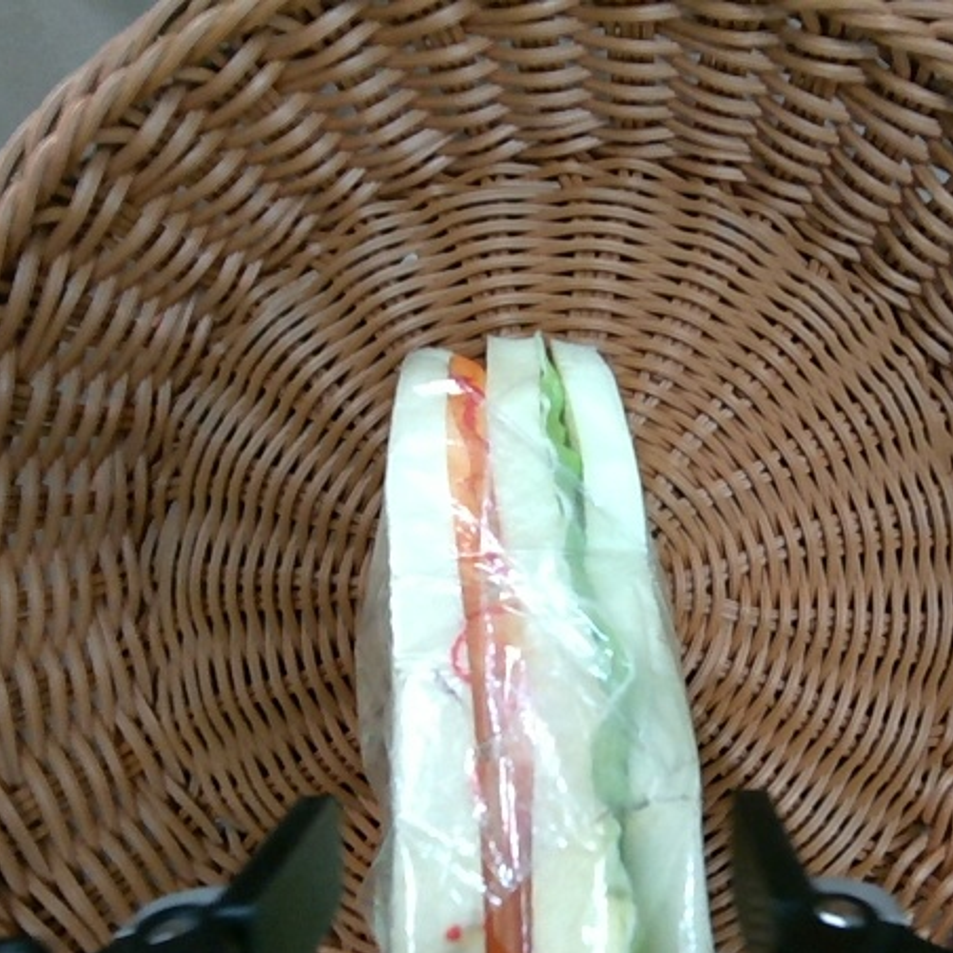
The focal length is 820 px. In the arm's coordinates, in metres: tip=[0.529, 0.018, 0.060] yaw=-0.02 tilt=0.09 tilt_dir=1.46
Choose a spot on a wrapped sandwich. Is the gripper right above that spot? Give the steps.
Wrapped sandwich: at (523, 696)
Spot straight below the gripper: (527, 780)
Offset right in the picture ≈ 0.002 m
Offset up in the picture ≈ 0.027 m
Picture right, in the arm's axes = (cos(yaw), sin(yaw)) = (cos(-0.02), sin(-0.02)) = (1.000, -0.020)
Picture up, in the arm's axes = (-sin(yaw), cos(yaw)) = (0.020, 1.000)
Move = offset right × picture right + offset up × picture up = 0.002 × (1.000, -0.020) + 0.027 × (0.020, 1.000) = (0.003, 0.027) m
Target = tip + move = (0.529, 0.018) + (0.003, 0.027) = (0.532, 0.045) m
Distance to move = √(0.003² + 0.027²) = 0.027 m
Lined up (within 0.02 m)? 0.027 ≥ 0.02, so no
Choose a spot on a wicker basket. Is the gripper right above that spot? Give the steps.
Wicker basket: at (920, 315)
Spot straight below the gripper: (527, 780)
Offset right in the picture ≈ 0.097 m
Offset up in the picture ≈ 0.099 m
Picture right, in the arm's axes = (cos(yaw), sin(yaw)) = (cos(-0.02), sin(-0.02)) = (1.000, -0.020)
Picture up, in the arm's axes = (-sin(yaw), cos(yaw)) = (0.020, 1.000)
Move = offset right × picture right + offset up × picture up = 0.097 × (1.000, -0.020) + 0.099 × (0.020, 1.000) = (0.099, 0.097) m
Target = tip + move = (0.529, 0.018) + (0.099, 0.097) = (0.628, 0.115) m
Distance to move = √(0.099² + 0.097²) = 0.139 m
Lined up (within 0.02 m)? 0.139 ≥ 0.02, so no
